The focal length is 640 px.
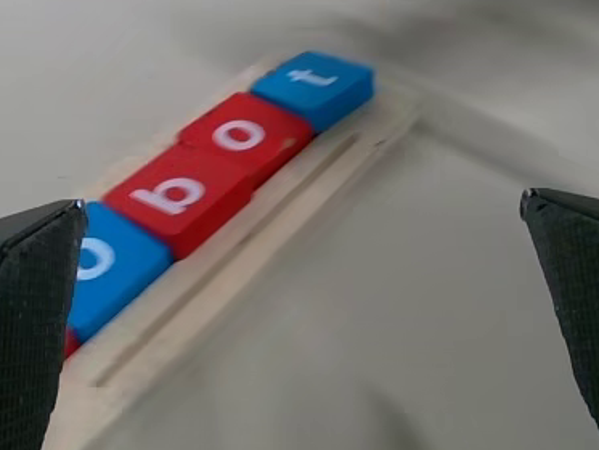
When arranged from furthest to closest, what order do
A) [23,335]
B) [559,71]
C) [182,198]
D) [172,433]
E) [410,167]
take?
[559,71] → [410,167] → [182,198] → [172,433] → [23,335]

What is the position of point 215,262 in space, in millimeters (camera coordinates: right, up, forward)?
(-21, -10, 163)

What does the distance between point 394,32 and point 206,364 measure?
0.159 meters

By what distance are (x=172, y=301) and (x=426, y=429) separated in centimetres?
6.4

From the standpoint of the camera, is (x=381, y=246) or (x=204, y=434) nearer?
(x=204, y=434)

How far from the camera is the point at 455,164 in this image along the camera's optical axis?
0.196 metres

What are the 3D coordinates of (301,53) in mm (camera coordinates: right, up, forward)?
(1, 60, 216)

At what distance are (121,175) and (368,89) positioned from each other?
85 millimetres

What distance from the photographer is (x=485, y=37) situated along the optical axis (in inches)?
9.64

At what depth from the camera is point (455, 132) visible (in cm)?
20.7

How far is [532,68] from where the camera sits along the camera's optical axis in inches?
9.10

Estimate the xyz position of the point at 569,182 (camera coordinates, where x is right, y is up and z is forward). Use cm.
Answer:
(7.9, 1.3, 19.0)

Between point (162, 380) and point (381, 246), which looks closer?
point (162, 380)

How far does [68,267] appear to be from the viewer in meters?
0.093

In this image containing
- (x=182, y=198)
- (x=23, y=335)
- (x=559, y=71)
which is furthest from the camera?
(x=559, y=71)

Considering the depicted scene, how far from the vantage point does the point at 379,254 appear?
171mm

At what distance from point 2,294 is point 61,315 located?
0.020 m

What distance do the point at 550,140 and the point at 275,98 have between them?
8.7 cm

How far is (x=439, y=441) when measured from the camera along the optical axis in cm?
13.4

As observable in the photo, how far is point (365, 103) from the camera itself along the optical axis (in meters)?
0.210

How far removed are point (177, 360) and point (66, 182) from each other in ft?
0.252

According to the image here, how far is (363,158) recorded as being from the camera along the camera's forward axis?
0.196m

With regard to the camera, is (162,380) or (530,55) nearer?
(162,380)
